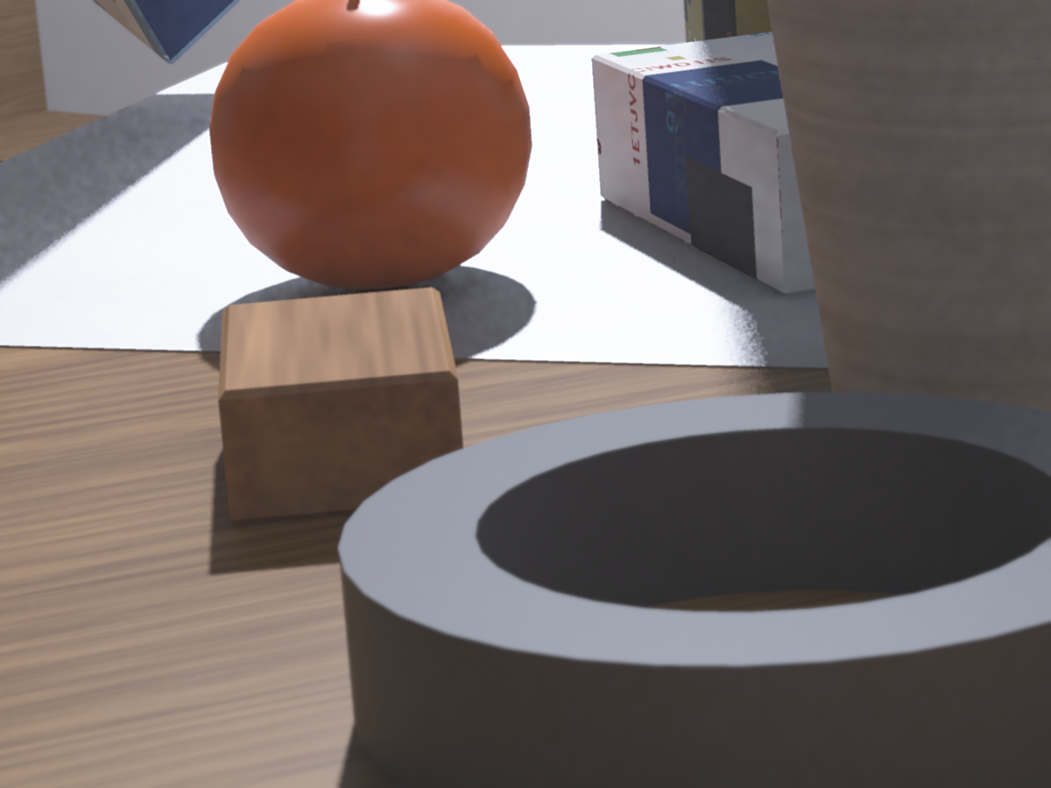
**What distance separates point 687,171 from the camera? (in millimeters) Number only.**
669

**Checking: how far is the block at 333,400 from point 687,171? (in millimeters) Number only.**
175

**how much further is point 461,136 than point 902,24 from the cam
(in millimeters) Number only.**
129

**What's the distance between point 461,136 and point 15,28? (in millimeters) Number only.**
4352

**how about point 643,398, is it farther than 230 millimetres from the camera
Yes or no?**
yes

